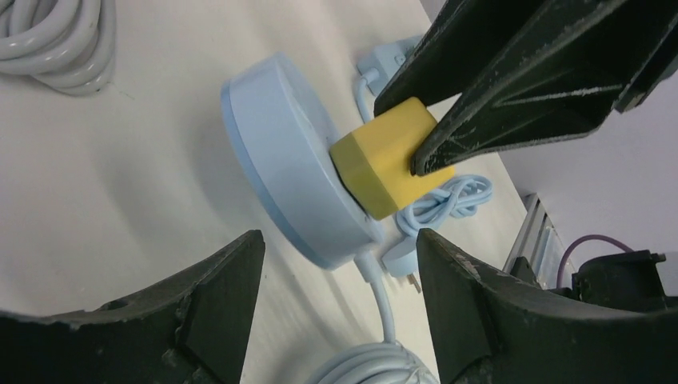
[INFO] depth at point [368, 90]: 35cm.
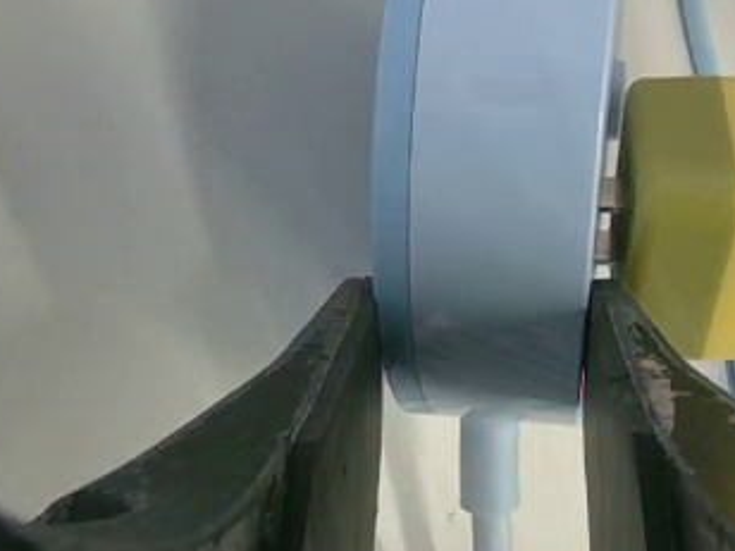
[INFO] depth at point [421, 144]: 12cm.
